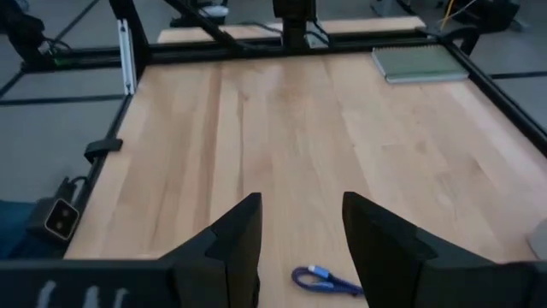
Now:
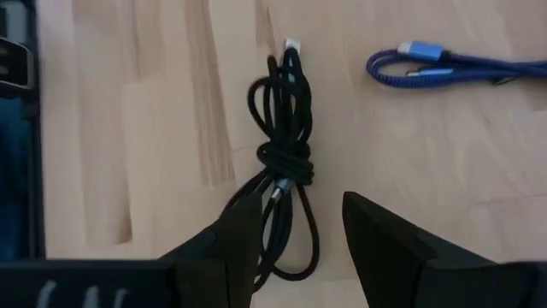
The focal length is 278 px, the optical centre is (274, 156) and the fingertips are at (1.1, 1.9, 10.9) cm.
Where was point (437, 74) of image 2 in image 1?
[327, 286]
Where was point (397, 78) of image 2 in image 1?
[306, 284]
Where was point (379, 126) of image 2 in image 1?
out of view
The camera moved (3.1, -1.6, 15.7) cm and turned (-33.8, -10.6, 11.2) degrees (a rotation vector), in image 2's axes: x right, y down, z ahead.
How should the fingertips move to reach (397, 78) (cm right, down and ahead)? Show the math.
In image 1: (306, 284)
Lens distortion: small
Corrected for the turn = (306, 284) rotated by (33.8, 10.6, -11.2) degrees = (364, 100)
Disparity in x = 364 - 397 = -33 px
Pixels from centre = 364 - 274 = 90 px
Depth = (focal length · move right - pixels from centre · move ahead) / disparity = (278 · 3.1 - 90 · 15.7) / (-33) = (861.8 - 1413) / (-33) = -551.2 / (-33) = 16.7 cm
Right of the camera = (x - centre x) · depth / focal length = (397 - 274) · 16.7 / 278 = 7.4 cm
Down from the camera = (y - centre y) · depth / focal length = (78 - 156) · 16.7 / 278 = -4.7 cm
From the fingertips = (right, down, depth) - fingertips = (7.4, -4.7, 16.7) - (1.1, 1.9, 10.9) = (6.3, -6.6, 5.8) cm
Between the fingers? no
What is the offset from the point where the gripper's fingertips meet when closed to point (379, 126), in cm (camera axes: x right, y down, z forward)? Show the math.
In image 1: out of view, so can't triangulate
Depth by eye ≈ 17.5 cm
Right of the camera = (x - centre x) · depth / focal length = (379 - 274) · 17.5 / 278 = 6.6 cm
Down from the camera = (y - centre y) · depth / focal length = (126 - 156) · 17.5 / 278 = -1.9 cm
From the fingertips = (right, down, depth) - fingertips = (6.6, -1.9, 17.5) - (1.1, 1.9, 10.9) = (5.5, -3.8, 6.6) cm
Between the fingers? no
